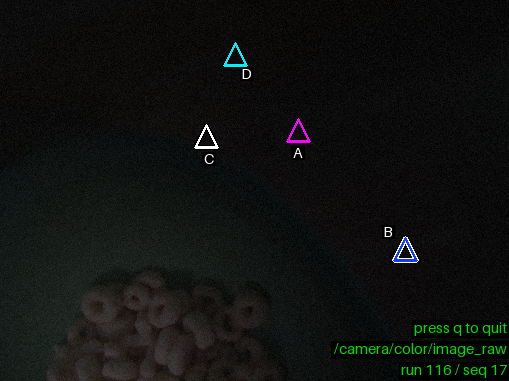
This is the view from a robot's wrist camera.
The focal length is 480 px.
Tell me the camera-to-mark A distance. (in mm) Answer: 296
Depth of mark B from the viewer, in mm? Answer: 276
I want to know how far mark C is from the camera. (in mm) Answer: 304
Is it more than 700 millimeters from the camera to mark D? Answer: No
